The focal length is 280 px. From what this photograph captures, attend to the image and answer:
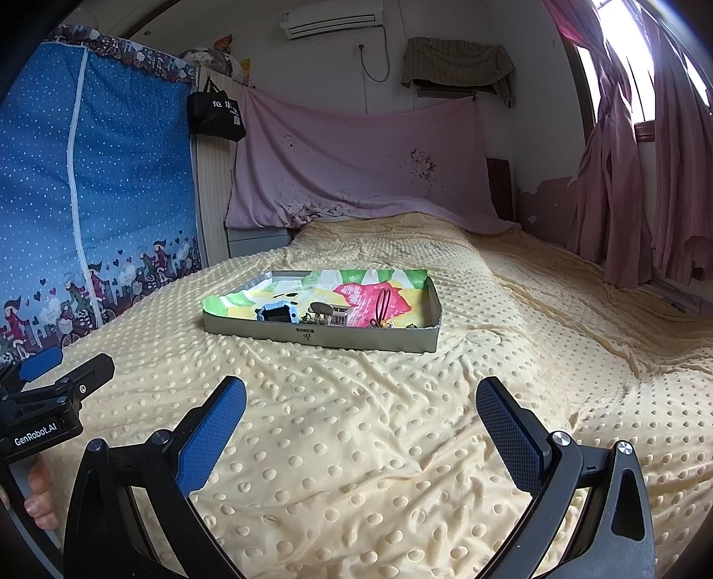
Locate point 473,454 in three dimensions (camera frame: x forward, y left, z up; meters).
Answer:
(0.181, -0.092, -0.123)

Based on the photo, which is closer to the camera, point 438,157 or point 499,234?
point 499,234

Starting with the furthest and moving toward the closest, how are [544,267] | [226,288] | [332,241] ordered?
1. [332,241]
2. [544,267]
3. [226,288]

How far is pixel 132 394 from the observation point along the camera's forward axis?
0.228 m

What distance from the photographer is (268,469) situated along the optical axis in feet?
0.551

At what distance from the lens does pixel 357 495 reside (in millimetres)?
154

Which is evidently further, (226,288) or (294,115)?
(294,115)

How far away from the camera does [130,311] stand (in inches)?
17.36

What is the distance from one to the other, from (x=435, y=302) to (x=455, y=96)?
188.2 cm

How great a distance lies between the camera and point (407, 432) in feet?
0.690

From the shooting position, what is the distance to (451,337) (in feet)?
1.156

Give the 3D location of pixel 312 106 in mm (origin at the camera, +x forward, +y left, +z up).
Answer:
(1603, 331, 1406)

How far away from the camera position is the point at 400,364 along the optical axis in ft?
0.981

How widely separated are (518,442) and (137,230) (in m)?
1.238

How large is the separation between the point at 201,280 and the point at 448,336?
1.940ft

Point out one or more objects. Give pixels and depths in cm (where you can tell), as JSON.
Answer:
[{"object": "yellow bedspread", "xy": [401, 422], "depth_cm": 22.0}, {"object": "blue fabric wardrobe", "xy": [89, 177]}, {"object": "brown hair clip", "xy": [327, 311], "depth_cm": 35.7}, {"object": "shallow grey tray", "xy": [321, 336], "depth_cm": 33.4}]

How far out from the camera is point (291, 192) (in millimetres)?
1545

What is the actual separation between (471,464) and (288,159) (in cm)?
184.9
